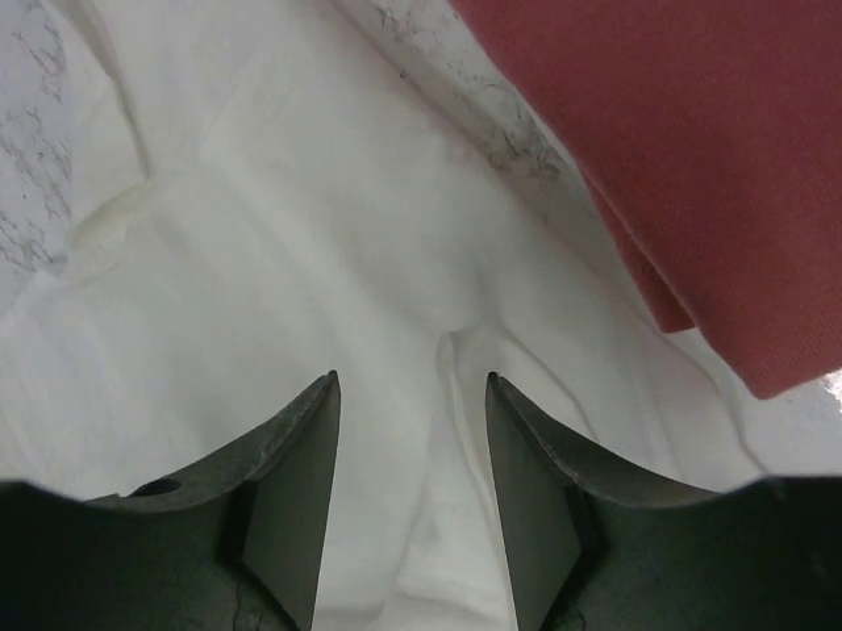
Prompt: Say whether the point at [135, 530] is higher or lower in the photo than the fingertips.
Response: Lower.

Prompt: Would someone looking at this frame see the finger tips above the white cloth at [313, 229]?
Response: No.

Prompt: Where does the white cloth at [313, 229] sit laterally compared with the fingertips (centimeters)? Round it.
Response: Left 4 cm.

